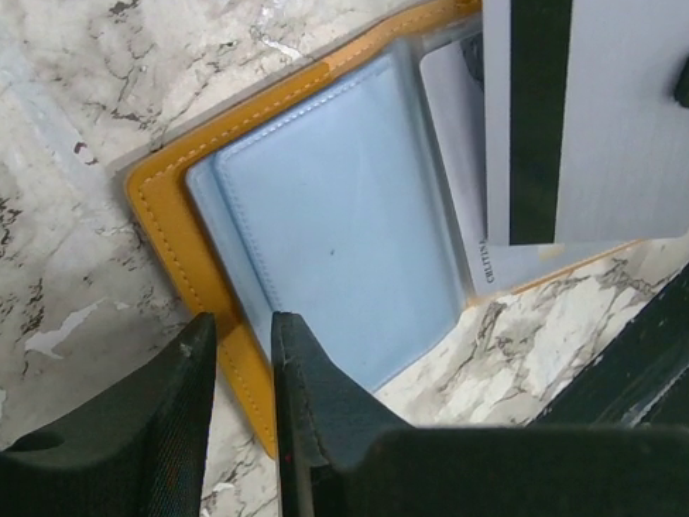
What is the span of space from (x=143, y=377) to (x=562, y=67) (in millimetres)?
116

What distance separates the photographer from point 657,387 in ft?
1.119

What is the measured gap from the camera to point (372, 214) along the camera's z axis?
166 millimetres

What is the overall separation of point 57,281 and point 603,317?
0.235m

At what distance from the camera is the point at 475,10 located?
0.163 meters

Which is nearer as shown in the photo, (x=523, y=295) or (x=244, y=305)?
(x=244, y=305)

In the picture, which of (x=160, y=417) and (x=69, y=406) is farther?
(x=69, y=406)

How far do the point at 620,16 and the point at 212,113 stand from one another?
0.302 ft

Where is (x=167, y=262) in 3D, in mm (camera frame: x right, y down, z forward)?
(-42, 1, 140)

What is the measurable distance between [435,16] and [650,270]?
7.41 inches

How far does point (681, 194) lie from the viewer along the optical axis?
0.564 feet

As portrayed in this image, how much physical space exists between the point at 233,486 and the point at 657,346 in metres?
0.239

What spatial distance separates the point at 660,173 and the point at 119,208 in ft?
0.448

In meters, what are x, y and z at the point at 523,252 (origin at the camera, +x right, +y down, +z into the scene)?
(0.056, -0.002, 0.203)

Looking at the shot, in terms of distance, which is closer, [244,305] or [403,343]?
[244,305]

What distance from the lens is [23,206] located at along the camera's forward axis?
12.2cm

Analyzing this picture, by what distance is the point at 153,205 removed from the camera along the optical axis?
0.133 metres

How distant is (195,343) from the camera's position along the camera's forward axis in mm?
115

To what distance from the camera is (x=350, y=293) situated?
0.562 feet

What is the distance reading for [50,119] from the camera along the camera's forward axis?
0.120 metres

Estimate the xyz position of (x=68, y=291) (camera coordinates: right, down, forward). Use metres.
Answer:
(-0.063, 0.008, 0.134)

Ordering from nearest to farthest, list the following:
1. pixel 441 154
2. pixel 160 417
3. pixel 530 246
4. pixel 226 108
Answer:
1. pixel 160 417
2. pixel 226 108
3. pixel 441 154
4. pixel 530 246

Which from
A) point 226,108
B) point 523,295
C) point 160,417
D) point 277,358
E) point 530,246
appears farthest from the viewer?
point 523,295
